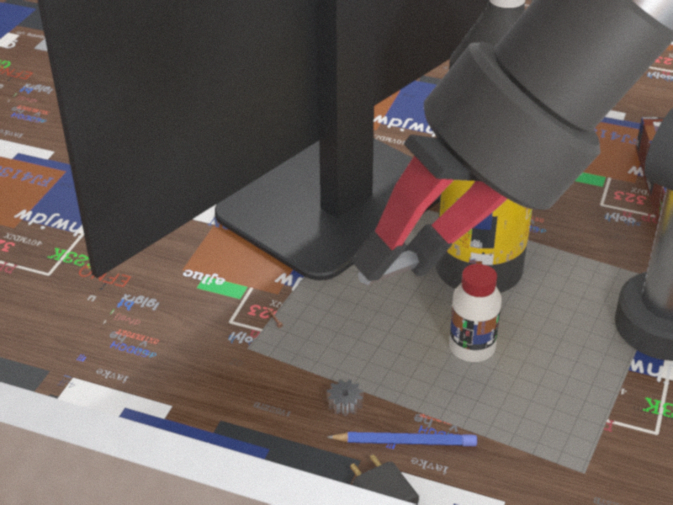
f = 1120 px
Give me the depth of the spot at pixel 287,50. Round it. Answer in a sentence.
That's 1.02 meters.
Need the closer of the spot at pixel 602,129 and the plug located at 385,481 to the camera. Answer in a sentence.
The plug located at 385,481 sits closer.
Report the depth value at the spot at pixel 253,190. Round it. Tell me briefly.
Maybe 1.20 meters.
Estimate the camera's range to the monitor located at 239,114. Round it. Tell me briefly.
1.01 meters, roughly.
Tell me the distance from the viewpoint to the spot at pixel 165,218. Round it. Tell me briefly.
Roughly 1.00 meters from the viewpoint.
What's the distance to the pencil located at 407,438 from the camera position? Round it. Tell me briefly.
Looks like 0.94 meters.
